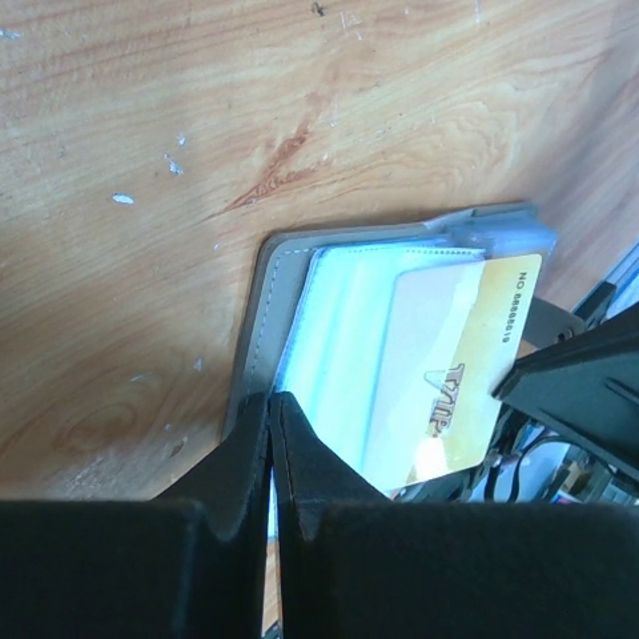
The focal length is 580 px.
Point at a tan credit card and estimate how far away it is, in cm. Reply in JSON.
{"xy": [466, 406], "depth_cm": 19.9}
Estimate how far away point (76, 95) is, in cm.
8.1
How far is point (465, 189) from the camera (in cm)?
18.7
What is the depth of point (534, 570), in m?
0.031
